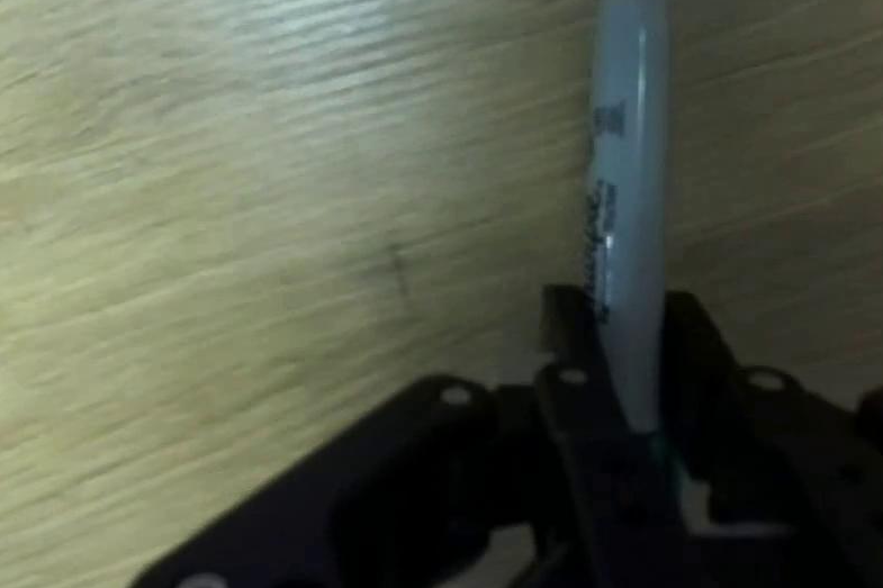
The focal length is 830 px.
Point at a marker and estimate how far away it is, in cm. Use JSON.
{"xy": [631, 45], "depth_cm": 15.7}
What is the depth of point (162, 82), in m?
0.19
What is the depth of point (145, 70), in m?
0.19
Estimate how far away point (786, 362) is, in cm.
20.0
